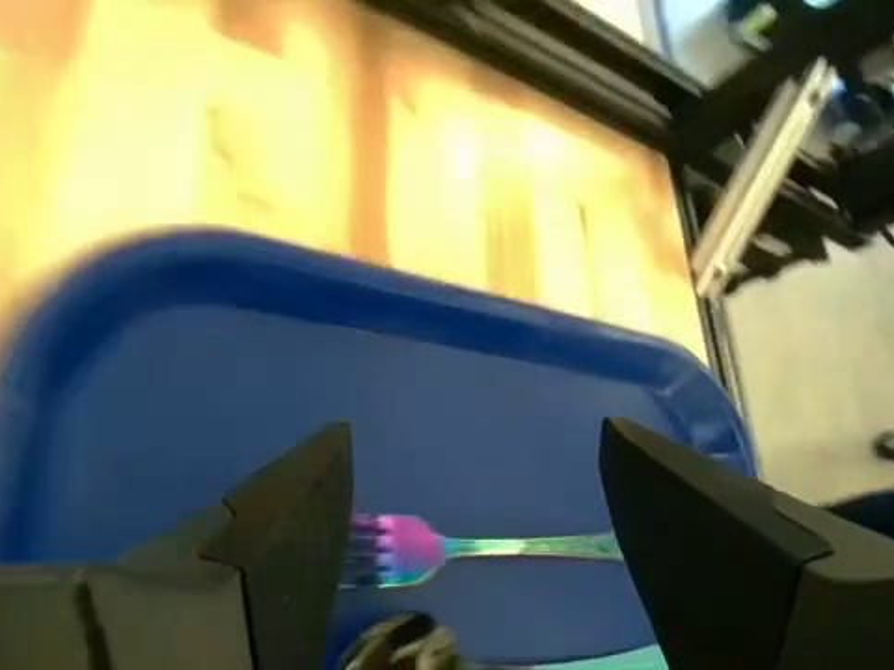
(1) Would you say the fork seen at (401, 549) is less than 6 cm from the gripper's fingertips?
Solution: Nope.
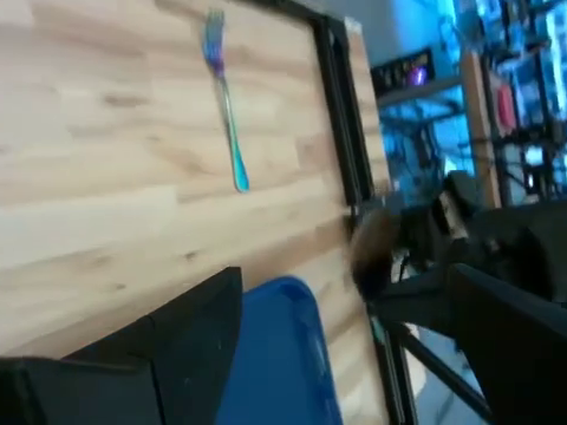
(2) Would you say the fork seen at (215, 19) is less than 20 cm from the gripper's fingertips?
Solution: Nope.
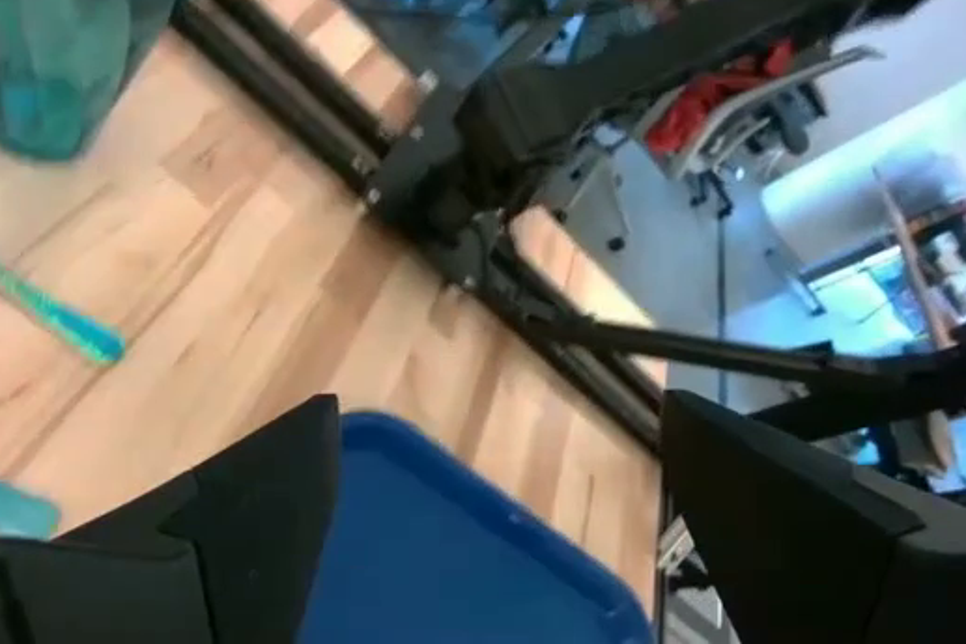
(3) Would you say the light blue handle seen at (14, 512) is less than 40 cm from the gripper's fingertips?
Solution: Yep.
